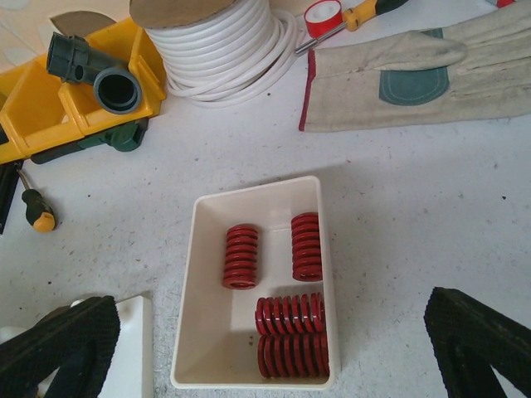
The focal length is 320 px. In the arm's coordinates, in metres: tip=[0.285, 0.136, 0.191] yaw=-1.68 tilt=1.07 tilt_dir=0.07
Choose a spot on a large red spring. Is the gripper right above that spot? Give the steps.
Large red spring: at (242, 236)
Spot straight below the gripper: (331, 355)
Error right in the picture ≈ -0.076 m
Error up in the picture ≈ 0.106 m
Picture right, in the arm's axes = (cos(yaw), sin(yaw)) = (cos(-1.68), sin(-1.68)) = (-0.109, -0.994)
Picture up, in the arm's axes = (-sin(yaw), cos(yaw)) = (0.994, -0.109)
Move = error right × picture right + error up × picture up = -0.076 × (-0.109, -0.994) + 0.106 × (0.994, -0.109) = (0.114, 0.064) m
Goal = tip + move = (0.285, 0.136) + (0.114, 0.064) = (0.399, 0.200) m
Distance to move = √(0.114² + 0.064²) = 0.131 m
Lined up (within 0.02 m)? 0.131 ≥ 0.02, so no
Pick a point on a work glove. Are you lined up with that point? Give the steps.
Work glove: at (465, 70)
Spot straight below the gripper: (331, 355)
Error right in the picture ≈ 0.155 m
Error up in the picture ≈ 0.258 m
Picture right, in the arm's axes = (cos(yaw), sin(yaw)) = (cos(-1.68), sin(-1.68)) = (-0.109, -0.994)
Picture up, in the arm's axes = (-sin(yaw), cos(yaw)) = (0.994, -0.109)
Move = error right × picture right + error up × picture up = 0.155 × (-0.109, -0.994) + 0.258 × (0.994, -0.109) = (0.240, -0.182) m
Goal = tip + move = (0.285, 0.136) + (0.240, -0.182) = (0.525, -0.046) m
Distance to move = √(0.240² + (-0.182)²) = 0.301 m
Lined up (within 0.02 m)? 0.301 ≥ 0.02, so no
